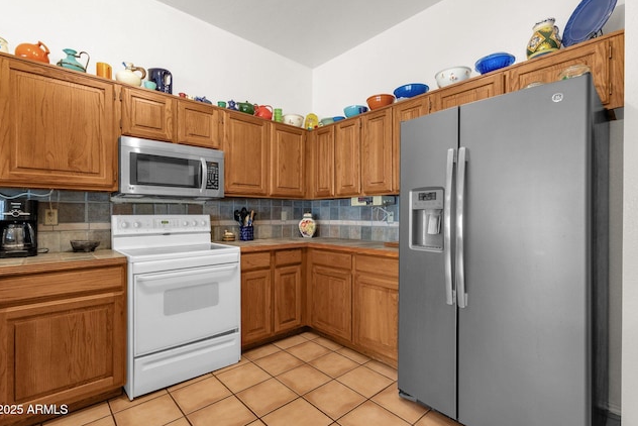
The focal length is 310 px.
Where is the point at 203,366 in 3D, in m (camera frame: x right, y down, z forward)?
(-0.82, 1.09, 2.17)

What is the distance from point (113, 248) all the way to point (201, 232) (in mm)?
669

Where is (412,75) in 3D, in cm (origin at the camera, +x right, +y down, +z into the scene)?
(87, -129, 286)

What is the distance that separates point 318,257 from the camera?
2.83 m

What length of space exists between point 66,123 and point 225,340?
71.8 inches

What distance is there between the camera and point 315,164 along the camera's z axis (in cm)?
330

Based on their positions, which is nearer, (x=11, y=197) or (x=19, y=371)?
(x=19, y=371)

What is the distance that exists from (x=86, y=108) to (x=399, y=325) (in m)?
2.48

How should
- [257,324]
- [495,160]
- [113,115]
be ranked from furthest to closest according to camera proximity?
[257,324], [113,115], [495,160]

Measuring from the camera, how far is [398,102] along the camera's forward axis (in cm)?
256

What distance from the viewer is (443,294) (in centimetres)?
166

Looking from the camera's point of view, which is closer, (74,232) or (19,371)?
(19,371)

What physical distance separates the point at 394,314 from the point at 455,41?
227 centimetres

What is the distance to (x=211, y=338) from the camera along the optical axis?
2.22m

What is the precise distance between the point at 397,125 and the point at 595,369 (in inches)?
76.9

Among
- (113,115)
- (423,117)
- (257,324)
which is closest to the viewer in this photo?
(423,117)

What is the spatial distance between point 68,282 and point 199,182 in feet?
3.60

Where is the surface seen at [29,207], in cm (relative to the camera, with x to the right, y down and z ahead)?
(-180, -3, 190)

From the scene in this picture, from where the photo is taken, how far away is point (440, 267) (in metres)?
1.67

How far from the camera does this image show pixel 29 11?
211cm

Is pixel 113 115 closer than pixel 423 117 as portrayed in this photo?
No

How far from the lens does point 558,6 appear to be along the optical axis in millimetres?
2023

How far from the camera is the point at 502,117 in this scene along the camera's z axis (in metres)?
1.47
